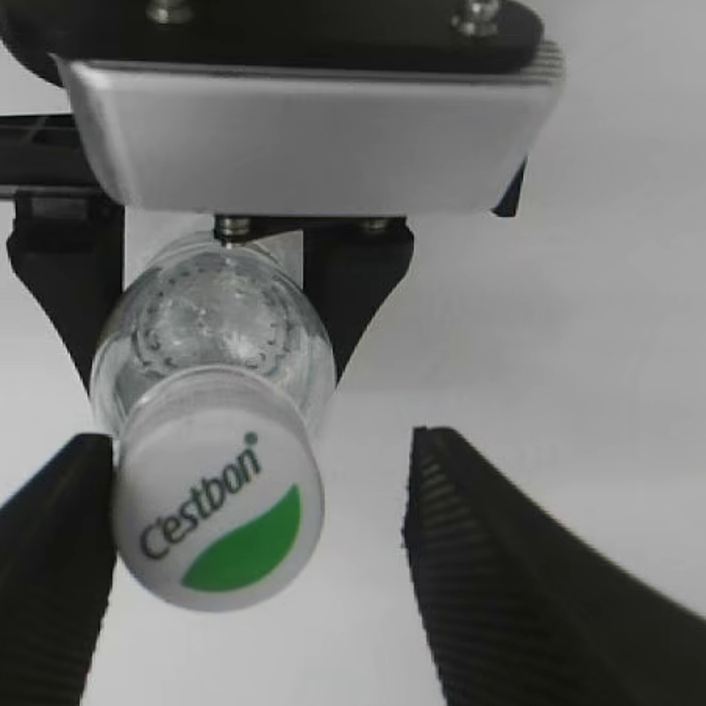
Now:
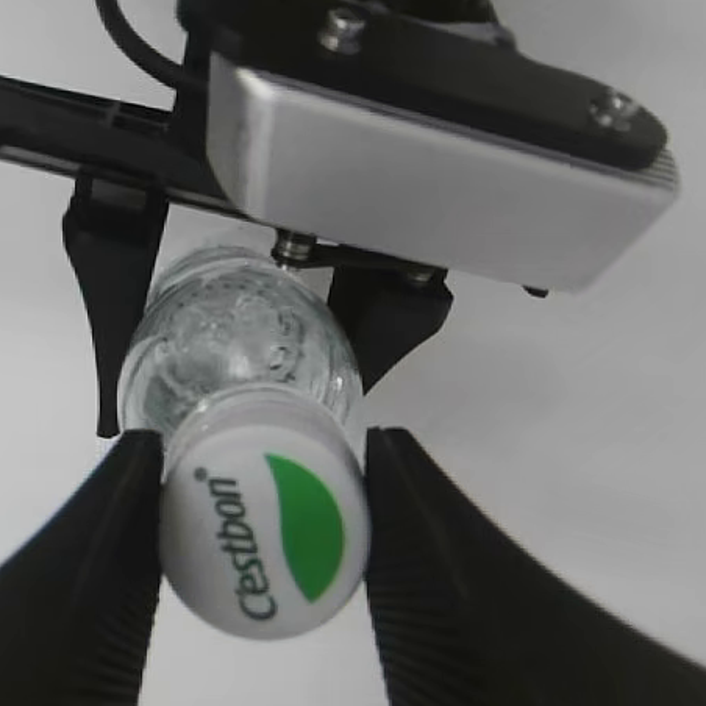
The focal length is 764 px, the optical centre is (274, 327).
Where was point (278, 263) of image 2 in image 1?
[223, 242]
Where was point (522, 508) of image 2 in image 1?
[555, 426]
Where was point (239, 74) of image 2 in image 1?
[74, 68]
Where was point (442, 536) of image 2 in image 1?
on the gripper
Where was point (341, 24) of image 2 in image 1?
out of view
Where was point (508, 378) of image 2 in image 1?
[512, 301]
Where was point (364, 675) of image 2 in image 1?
hidden
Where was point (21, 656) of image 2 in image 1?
on the gripper
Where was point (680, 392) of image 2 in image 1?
[692, 276]
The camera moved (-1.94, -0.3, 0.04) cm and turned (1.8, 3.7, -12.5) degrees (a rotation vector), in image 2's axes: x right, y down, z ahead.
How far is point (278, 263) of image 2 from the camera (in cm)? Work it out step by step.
In image 1: (223, 242)
Lens distortion: small
Corrected for the turn = (223, 242) rotated by (-1.8, -3.7, 12.5) degrees = (191, 251)
Disparity in x = 191 - 278 = -87 px
Pixels from centre = 191 - 274 = -83 px
Depth = (focal length * move right - pixels from centre * move ahead) / disparity = (764 * (-1.94) - (-83) * 0.04) / (-87) = (-1482.16 - (-3.32)) / (-87) = -1478.84 / (-87) = 17.0 cm
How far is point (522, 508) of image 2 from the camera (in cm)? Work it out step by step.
In image 1: (555, 426)
Lens distortion: small
Corrected for the turn = (555, 426) rotated by (-1.8, -3.7, 12.5) degrees = (472, 501)
Disparity in x = 472 - 522 = -50 px
Pixels from centre = 472 - 274 = 198 px
Depth = (focal length * move right - pixels from centre * move ahead) / disparity = (764 * (-1.94) - 198 * 0.04) / (-50) = (-1482.16 - 7.92) / (-50) = -1490.08 / (-50) = 29.8 cm
